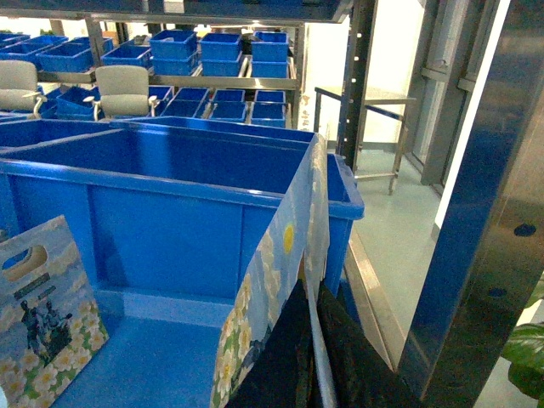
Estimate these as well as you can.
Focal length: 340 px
How far back from the lens is the steel upright post at (476, 213)? Roughly is fine.
22 centimetres
Work out how far the steel upright post at (476, 213) is from the flower gift bag at (270, 281). Roughly is fine.
16 centimetres
Could you figure out which of the spot at pixel (519, 349) and the spot at pixel (107, 179) is farther away?
The spot at pixel (519, 349)
How much distance lies between the spot at pixel (518, 284) and the spot at pixel (19, 374), point to point? Roughly is fine.
40 centimetres
